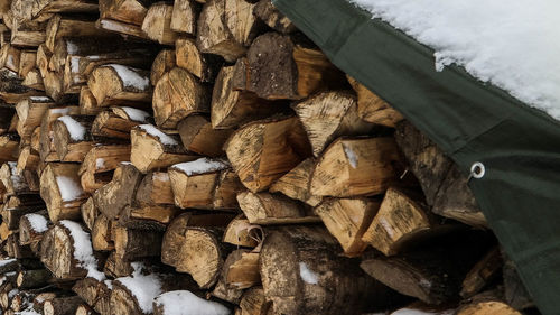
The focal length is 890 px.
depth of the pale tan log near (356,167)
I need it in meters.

The camera is 1.57 m from the pale tan log near (356,167).

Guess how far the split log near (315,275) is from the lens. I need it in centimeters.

Close to 167 cm.

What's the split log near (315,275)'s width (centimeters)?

Around 16 cm, I'd say.

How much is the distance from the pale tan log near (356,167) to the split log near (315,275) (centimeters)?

About 24 cm apart.

